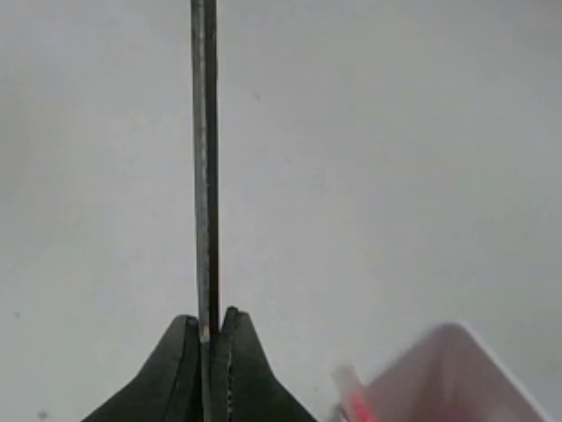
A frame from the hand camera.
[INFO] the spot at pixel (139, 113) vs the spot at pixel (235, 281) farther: the spot at pixel (139, 113)
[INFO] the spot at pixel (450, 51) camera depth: 19.8 inches
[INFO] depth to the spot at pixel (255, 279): 16.3 inches
